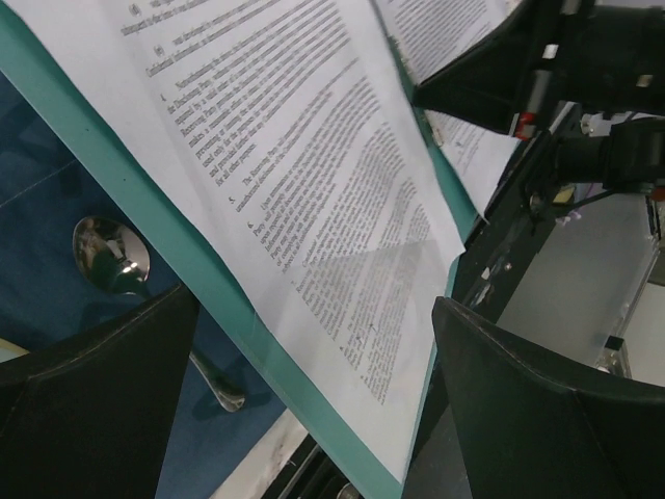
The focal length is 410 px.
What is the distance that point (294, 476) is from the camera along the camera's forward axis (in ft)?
1.169

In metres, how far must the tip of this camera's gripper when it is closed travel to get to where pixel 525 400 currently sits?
0.083

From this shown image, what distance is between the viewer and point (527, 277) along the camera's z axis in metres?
0.575

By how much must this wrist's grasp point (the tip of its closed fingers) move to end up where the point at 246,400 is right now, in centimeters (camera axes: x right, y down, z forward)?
(-6.0, 9.1, 15.5)

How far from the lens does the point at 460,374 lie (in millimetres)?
118

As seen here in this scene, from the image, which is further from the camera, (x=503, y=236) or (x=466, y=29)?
(x=503, y=236)

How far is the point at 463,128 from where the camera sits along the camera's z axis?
1.308ft

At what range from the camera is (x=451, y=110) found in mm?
309

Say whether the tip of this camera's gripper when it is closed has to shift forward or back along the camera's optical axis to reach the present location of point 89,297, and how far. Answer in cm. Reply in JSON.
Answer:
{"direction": "forward", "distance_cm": 7.8}

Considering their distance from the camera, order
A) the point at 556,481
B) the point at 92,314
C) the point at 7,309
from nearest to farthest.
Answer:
the point at 556,481, the point at 7,309, the point at 92,314

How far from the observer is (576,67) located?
24.8 cm

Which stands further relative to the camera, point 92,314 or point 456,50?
point 456,50

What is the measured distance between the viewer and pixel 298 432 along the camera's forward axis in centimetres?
35.2

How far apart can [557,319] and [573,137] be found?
0.289m

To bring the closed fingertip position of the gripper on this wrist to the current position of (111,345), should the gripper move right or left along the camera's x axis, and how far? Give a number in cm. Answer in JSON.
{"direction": "left", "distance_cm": 4.7}

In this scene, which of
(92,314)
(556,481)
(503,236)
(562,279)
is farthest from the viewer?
(562,279)

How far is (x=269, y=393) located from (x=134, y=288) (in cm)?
13.5

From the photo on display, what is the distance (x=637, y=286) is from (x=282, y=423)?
3.065 ft

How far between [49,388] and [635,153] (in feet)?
1.947

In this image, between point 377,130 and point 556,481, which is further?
point 377,130

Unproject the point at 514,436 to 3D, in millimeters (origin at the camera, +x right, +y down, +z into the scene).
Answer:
(37, 38, 84)

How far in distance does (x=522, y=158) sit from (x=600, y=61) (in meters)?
0.298

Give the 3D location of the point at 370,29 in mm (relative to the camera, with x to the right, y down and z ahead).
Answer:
(26, -165, 296)

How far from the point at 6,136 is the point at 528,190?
1.771ft

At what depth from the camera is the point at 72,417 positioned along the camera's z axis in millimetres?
74

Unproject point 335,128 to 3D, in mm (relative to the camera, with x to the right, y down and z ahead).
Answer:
(0, -81, 261)

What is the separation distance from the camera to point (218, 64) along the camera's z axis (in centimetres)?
19.9
